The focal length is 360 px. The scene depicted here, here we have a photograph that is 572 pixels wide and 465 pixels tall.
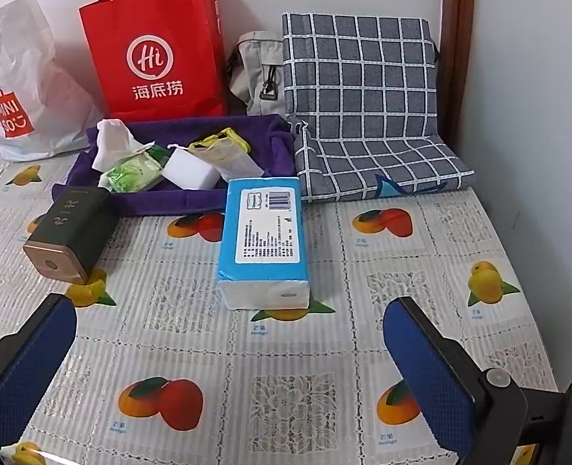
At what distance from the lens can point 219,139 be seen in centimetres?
55.6

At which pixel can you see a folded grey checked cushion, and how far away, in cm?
(364, 106), 56.3 cm

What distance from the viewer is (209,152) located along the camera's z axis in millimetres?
538

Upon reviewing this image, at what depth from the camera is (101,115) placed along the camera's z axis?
2.065 feet

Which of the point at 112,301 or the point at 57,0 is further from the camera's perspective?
the point at 57,0

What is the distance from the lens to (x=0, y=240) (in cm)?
44.5

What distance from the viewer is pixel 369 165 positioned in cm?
52.6

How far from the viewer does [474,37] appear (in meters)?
0.60

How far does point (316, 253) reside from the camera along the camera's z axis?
0.44 metres

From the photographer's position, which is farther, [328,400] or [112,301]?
[112,301]

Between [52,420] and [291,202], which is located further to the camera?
[291,202]

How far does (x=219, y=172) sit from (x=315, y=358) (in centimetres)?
27.7

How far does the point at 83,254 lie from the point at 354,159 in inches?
15.99

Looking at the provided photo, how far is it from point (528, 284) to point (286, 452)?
1.667ft

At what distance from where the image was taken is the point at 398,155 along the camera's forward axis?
0.55 meters

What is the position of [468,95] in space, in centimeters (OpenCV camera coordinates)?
(40.9, -28.2, 68.0)

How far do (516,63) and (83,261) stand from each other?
737mm

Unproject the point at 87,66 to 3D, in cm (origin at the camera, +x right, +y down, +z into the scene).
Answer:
(-42.4, -35.7, 64.1)
